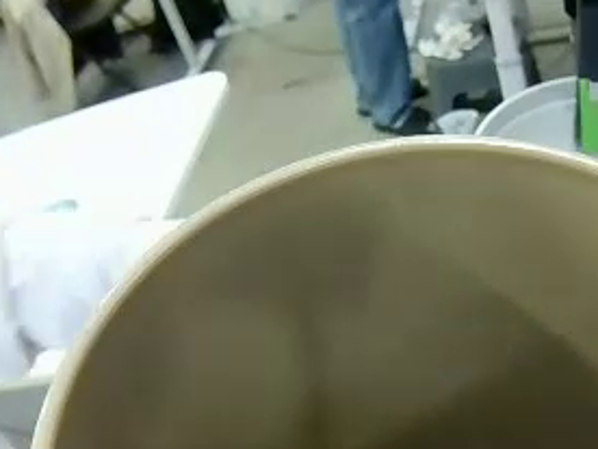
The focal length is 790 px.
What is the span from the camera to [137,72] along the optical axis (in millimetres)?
3581

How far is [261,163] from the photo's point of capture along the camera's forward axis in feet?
8.623

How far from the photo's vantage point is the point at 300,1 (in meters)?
3.573

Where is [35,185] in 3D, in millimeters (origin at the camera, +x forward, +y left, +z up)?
(1125, 388, 65)

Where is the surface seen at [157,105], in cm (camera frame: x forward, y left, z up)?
(118.6, 21.7, 18.4)

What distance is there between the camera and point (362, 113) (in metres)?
2.571

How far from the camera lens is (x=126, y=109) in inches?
47.71

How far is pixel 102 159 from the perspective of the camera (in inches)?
43.65

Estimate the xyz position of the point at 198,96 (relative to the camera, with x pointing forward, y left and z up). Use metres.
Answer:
(1.157, 0.150, 0.190)

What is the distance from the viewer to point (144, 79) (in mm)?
3487

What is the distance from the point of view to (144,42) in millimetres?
3748

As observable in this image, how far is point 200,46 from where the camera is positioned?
3.536 m
